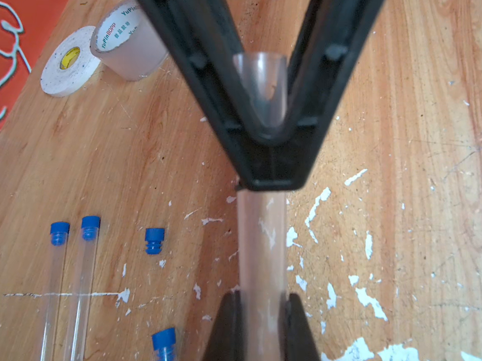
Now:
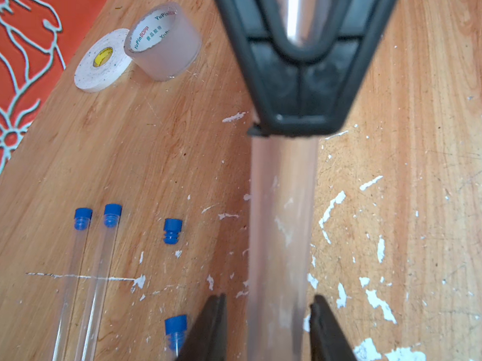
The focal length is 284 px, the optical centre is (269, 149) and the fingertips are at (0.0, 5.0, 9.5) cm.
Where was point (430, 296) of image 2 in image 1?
[420, 290]
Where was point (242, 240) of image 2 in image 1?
[227, 245]
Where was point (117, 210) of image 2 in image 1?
[95, 222]
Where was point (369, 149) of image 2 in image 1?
[353, 142]
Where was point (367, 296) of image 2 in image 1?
[357, 294]
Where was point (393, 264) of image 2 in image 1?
[381, 260]
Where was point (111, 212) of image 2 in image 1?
[89, 225]
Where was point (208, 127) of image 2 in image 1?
[186, 128]
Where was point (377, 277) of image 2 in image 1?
[366, 275]
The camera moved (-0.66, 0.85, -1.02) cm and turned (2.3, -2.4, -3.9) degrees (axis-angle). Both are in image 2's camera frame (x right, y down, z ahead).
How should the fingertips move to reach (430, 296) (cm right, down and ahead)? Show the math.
Same point in image 1: (420, 290)
Lens distortion: small
With the camera's turn undone = (420, 290) rotated by (-2.3, 2.4, 3.9) degrees = (428, 319)
Shift in y = 319 - 296 = 23 px
Pixels from centre = 319 - 149 = 170 px
Depth = (focal length · move down - pixels from centre · move ahead) / shift = (284 · 0.85 - 170 · (-1.02)) / 23 = (241.4 - (-173.4)) / 23 = 414.8 / 23 = 18.0 cm
Right of the camera ≈ 10.3 cm
Down from the camera ≈ 8.8 cm
Offset = (right, down, depth) - fingertips = (10.3, 8.8, 18.0) - (0.0, 5.0, 9.5) = (10.3, 3.8, 8.5) cm
Would closing now pinch that exact spot? no
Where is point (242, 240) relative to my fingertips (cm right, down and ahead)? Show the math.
Same point in image 1: (227, 245)
Lens distortion: small
With the camera's turn undone = (227, 245) rotated by (-2.3, 2.4, 3.9) degrees = (232, 255)
Shift in y = 255 - 240 = 15 px
Pixels from centre = 255 - 149 = 106 px
Depth = (focal length · move down - pixels from centre · move ahead) / shift = (284 · 0.85 - 106 · (-1.02)) / 15 = (241.4 - (-108.12)) / 15 = 349.52 / 15 = 23.3 cm
Right of the camera ≈ -2.2 cm
Down from the camera ≈ 7.0 cm
Offset = (right, down, depth) - fingertips = (-2.2, 7.0, 23.3) - (0.0, 5.0, 9.5) = (-2.2, 2.0, 13.8) cm
Would closing now pinch that exact spot? no
